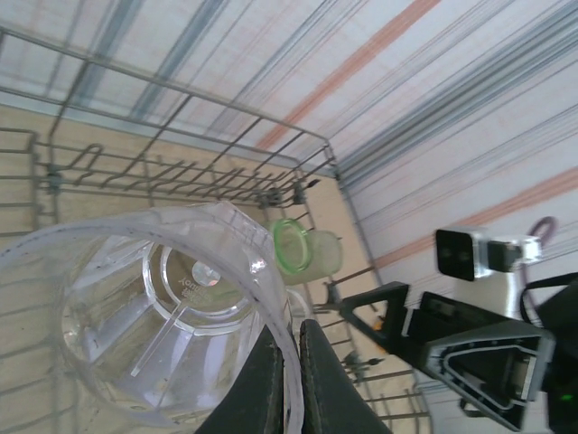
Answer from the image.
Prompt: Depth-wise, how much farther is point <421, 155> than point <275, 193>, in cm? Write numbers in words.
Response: twenty centimetres

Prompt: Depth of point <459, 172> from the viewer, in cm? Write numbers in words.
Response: seventy-seven centimetres

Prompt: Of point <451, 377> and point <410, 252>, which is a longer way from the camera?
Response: point <410, 252>

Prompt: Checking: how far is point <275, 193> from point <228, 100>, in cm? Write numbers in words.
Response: eighteen centimetres

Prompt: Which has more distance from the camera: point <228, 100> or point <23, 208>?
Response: point <228, 100>

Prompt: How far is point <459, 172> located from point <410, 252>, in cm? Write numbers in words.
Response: twenty-one centimetres

